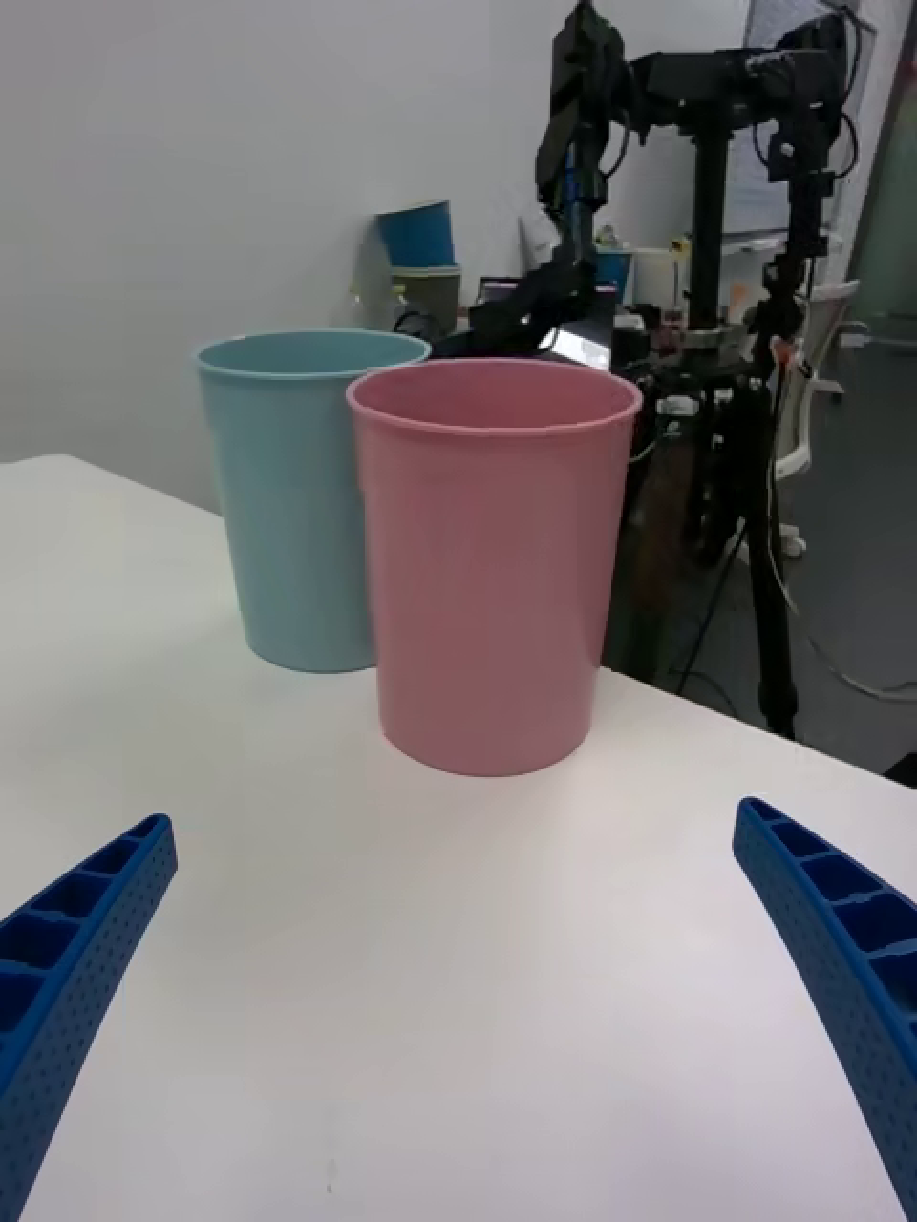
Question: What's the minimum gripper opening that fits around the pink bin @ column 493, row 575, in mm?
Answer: Approximately 141 millimeters.

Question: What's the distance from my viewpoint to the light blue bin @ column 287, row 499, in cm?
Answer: Close to 49.4 centimeters.

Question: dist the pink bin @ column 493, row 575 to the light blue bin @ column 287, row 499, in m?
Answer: The distance is about 0.174 meters.

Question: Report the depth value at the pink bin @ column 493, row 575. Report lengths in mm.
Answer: The depth is 394 millimeters.

